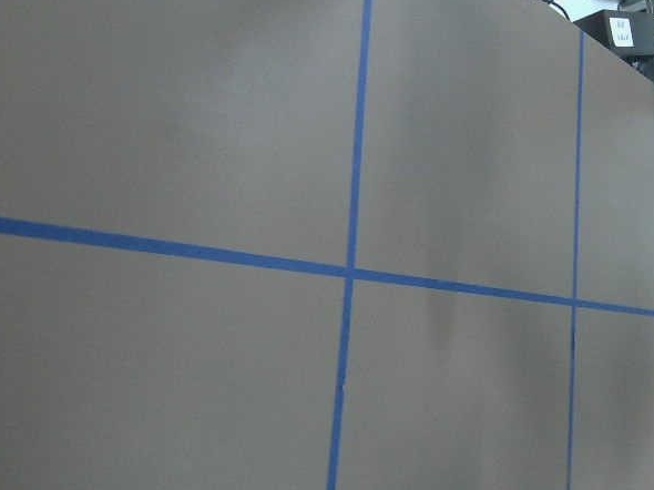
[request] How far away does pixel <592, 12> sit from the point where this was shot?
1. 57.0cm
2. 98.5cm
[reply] 2.
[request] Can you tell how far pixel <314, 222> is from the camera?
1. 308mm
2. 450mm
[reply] 2.
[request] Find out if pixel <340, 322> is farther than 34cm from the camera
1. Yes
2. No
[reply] 1.
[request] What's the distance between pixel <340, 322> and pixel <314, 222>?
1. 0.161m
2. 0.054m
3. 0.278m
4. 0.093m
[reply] 4.
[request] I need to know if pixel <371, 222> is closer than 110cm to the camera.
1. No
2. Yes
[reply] 2.
